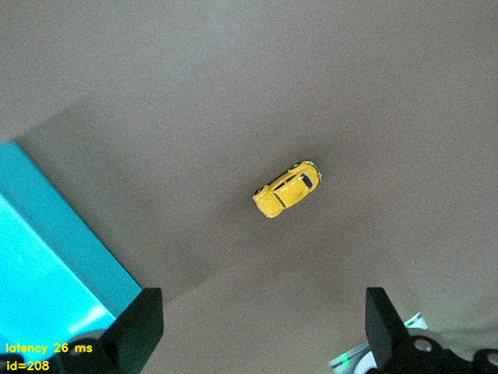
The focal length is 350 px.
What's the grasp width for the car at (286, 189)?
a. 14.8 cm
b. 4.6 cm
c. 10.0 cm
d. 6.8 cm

b

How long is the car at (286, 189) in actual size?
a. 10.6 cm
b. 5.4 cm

a

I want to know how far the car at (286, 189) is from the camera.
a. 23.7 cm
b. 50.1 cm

b

